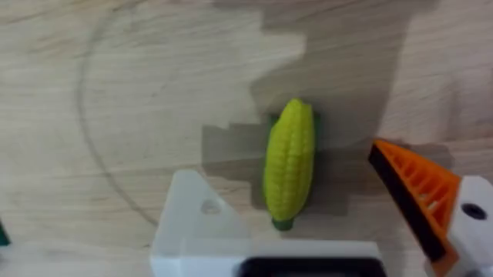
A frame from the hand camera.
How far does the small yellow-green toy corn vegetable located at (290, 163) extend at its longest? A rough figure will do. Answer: roughly 4 in
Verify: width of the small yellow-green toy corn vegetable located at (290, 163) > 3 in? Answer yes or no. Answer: no
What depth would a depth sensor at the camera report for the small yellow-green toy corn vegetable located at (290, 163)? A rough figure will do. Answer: roughly 7 in
